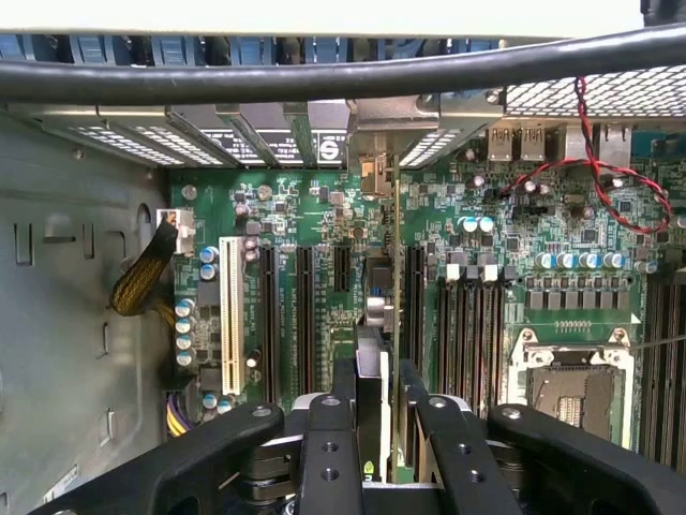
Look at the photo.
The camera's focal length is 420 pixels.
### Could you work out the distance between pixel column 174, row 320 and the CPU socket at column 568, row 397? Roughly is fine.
I get 24 cm.

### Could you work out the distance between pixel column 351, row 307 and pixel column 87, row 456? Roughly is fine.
I get 14 cm.

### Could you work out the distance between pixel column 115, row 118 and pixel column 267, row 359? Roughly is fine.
I get 15 cm.

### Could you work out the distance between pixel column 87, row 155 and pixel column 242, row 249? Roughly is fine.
I get 9 cm.

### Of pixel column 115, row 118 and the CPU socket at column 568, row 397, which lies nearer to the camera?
Pixel column 115, row 118, I think.

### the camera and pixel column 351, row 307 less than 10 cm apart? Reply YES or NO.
NO

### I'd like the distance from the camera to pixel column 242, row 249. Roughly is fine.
About 24 cm.

